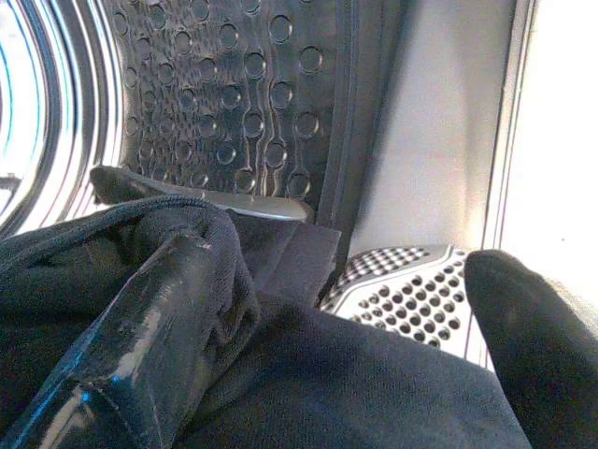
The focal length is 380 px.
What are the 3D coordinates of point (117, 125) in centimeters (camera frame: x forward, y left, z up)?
(46.0, 23.1, 12.0)

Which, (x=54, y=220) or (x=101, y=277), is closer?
(x=101, y=277)

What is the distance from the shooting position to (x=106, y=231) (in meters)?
0.105

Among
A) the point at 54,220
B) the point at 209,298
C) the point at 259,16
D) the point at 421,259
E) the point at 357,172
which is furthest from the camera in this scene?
the point at 54,220

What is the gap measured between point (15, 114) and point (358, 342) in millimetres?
515

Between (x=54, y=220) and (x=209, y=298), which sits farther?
(x=54, y=220)

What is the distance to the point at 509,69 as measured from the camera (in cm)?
17.9

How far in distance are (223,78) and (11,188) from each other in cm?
29.8

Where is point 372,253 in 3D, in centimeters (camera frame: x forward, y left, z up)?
(19.1, -3.3, -1.4)

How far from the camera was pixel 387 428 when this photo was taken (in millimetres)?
93

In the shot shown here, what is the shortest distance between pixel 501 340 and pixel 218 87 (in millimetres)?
353

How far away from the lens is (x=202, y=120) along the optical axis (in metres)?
0.393

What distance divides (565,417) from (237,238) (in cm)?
8.2

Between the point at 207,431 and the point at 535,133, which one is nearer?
the point at 207,431

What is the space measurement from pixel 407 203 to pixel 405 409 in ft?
0.368

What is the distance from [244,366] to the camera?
10.9cm

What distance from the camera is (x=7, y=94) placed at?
434mm

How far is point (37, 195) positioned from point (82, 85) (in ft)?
0.469

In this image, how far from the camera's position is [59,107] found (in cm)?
44.9

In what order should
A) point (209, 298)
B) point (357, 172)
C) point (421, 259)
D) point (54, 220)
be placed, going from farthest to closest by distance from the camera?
point (54, 220) > point (357, 172) > point (421, 259) > point (209, 298)

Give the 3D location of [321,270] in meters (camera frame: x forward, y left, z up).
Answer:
(0.162, -0.007, -0.020)

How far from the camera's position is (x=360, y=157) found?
235mm

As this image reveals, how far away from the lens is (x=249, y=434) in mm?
91
